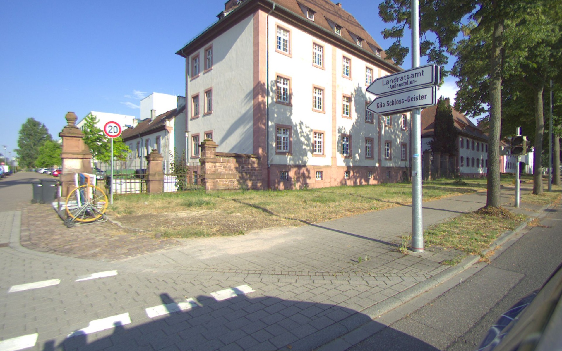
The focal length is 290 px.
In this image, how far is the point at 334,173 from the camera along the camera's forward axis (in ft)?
77.2

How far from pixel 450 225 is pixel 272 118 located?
13.3 meters

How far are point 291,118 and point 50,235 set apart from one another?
1553 centimetres

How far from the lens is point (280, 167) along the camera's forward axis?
19531 mm

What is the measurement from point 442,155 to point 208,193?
3695cm

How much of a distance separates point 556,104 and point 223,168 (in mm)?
27720

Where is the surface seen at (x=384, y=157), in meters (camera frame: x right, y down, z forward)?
(10.80, -1.44, 29.24)

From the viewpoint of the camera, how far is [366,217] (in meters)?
9.02

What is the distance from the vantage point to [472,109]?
2050 centimetres

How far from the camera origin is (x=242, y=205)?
10659mm

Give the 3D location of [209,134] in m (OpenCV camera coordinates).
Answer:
(-5.48, -2.95, 23.44)

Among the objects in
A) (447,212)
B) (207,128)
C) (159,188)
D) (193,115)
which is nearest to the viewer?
(447,212)

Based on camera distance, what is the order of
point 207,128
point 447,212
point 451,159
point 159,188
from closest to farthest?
point 447,212 < point 159,188 < point 207,128 < point 451,159

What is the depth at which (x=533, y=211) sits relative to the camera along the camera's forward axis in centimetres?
1134

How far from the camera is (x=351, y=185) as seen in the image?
2158 cm

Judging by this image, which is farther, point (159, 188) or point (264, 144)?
point (264, 144)

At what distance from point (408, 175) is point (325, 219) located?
90.6ft

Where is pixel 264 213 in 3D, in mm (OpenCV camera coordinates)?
(-427, 1311, 9604)

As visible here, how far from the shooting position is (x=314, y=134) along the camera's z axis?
1000 inches

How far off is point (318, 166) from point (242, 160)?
725 cm

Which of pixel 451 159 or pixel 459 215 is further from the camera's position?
pixel 451 159

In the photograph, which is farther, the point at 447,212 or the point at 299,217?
the point at 447,212

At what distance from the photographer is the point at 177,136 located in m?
29.6
